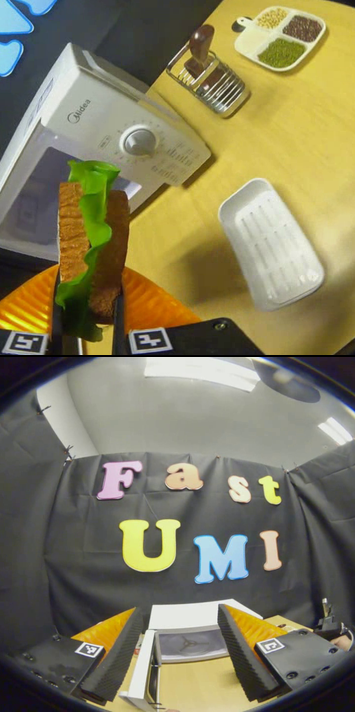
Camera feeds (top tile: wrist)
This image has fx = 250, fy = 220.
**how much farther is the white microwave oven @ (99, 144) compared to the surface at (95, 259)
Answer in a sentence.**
Subtracting the depth of the surface at (95, 259) from that of the white microwave oven @ (99, 144) gives 17.5 cm.

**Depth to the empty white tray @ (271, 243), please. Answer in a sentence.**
Along the camera's viewing axis, the empty white tray @ (271, 243) is 26.6 cm out.

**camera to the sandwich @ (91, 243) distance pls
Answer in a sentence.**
In this image, the depth of the sandwich @ (91, 243) is roughly 9.9 cm.

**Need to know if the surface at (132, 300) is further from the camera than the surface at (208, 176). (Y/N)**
N

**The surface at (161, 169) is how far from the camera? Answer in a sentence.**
Along the camera's viewing axis, the surface at (161, 169) is 34.5 cm out.

